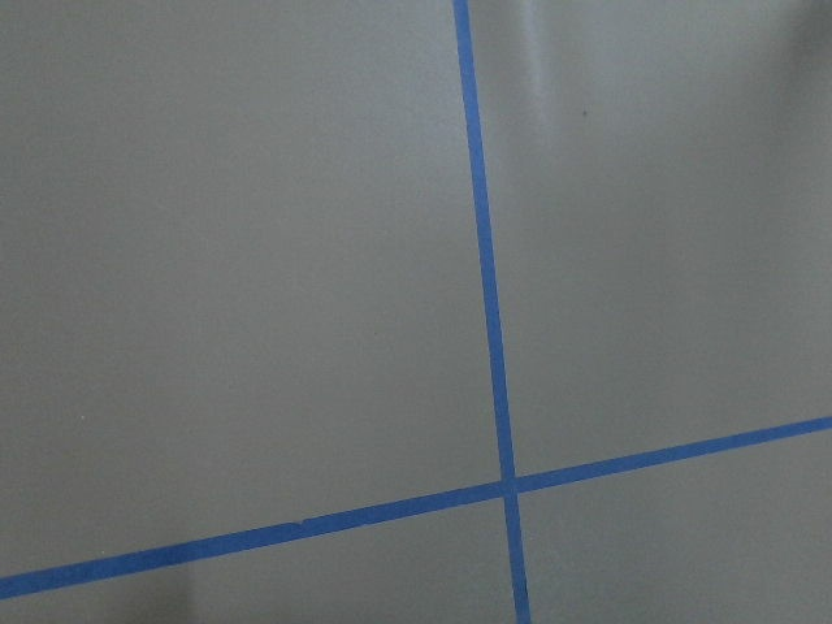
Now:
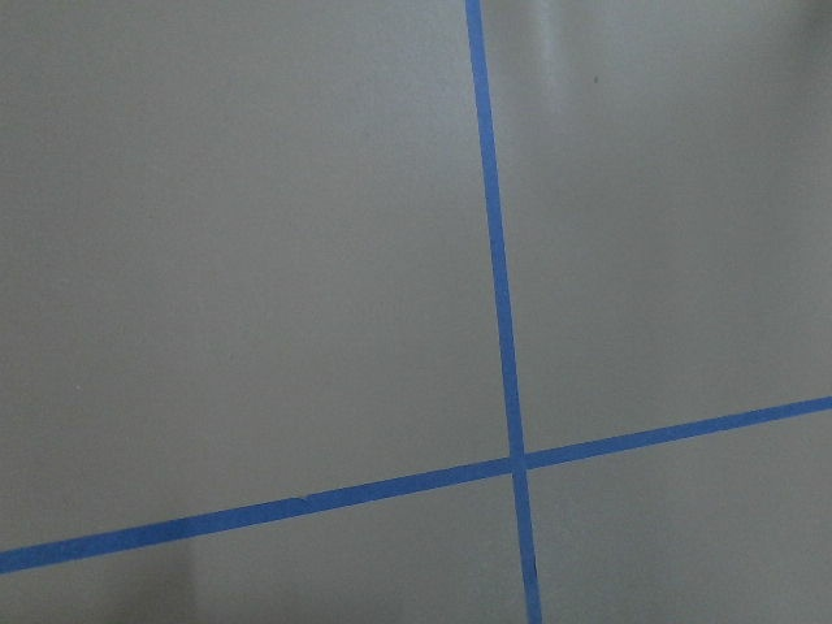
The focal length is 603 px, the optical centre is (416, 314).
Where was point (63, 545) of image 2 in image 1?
[66, 569]
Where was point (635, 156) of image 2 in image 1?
[623, 185]
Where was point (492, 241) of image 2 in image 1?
[483, 270]
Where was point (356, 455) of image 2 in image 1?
[351, 480]
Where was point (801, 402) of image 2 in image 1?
[791, 424]
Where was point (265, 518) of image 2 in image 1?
[262, 542]
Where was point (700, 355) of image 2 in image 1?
[689, 379]
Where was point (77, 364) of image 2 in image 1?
[81, 395]
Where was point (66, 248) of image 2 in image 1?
[72, 284]
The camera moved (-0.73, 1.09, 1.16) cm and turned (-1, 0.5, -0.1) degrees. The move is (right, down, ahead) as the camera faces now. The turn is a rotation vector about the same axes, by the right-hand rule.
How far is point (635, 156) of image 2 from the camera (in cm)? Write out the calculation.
In image 1: (623, 185)
Lens distortion: small
With the camera's turn undone = (623, 185) rotated by (1, -0.5, 0.1) degrees = (618, 175)
Parallax in y = 175 - 156 = 19 px
Pixels from centre = 175 - 314 = -139 px
Depth = (focal length * move down - pixels from centre * move ahead) / parallax = (603 * 1.09 - (-139) * 1.16) / 19 = (657.27 - (-161.24)) / 19 = 818.51 / 19 = 43.1 cm
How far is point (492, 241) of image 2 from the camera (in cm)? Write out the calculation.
In image 1: (483, 270)
Lens distortion: small
With the camera's turn undone = (483, 270) rotated by (1, -0.5, 0.1) degrees = (478, 260)
Parallax in y = 260 - 241 = 19 px
Pixels from centre = 260 - 314 = -54 px
Depth = (focal length * move down - pixels from centre * move ahead) / parallax = (603 * 1.09 - (-54) * 1.16) / 19 = (657.27 - (-62.64)) / 19 = 719.91 / 19 = 37.9 cm
